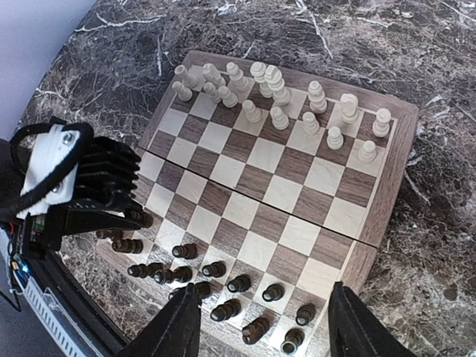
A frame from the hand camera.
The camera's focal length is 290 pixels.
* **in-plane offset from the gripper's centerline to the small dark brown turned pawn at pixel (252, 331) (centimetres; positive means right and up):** -0.9, -13.4
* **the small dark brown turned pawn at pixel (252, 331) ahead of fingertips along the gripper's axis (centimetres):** 6.3
